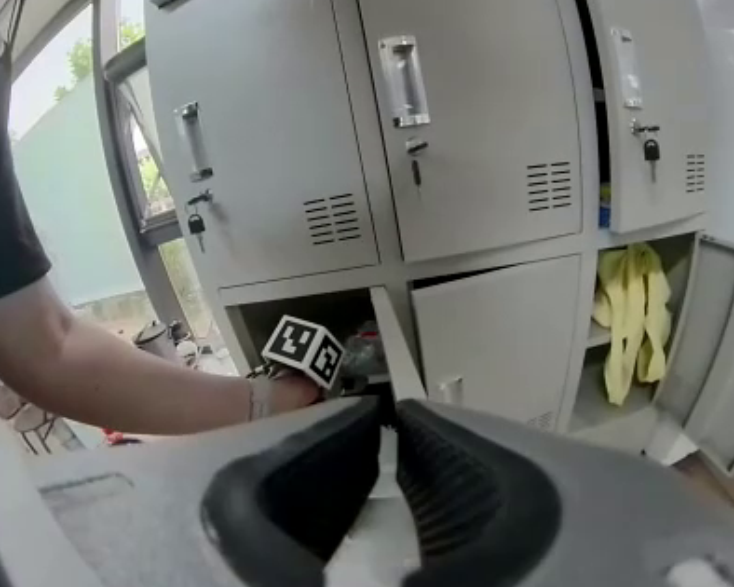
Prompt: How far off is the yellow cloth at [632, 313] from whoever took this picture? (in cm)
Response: Estimated at 44.7 centimetres.

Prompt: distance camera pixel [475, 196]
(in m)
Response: It's roughly 0.322 metres from the lens.

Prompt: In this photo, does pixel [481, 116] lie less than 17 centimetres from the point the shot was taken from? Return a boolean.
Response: False

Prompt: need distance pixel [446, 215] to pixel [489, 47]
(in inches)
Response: Around 8.6 inches.

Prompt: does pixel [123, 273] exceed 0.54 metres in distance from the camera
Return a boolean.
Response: True

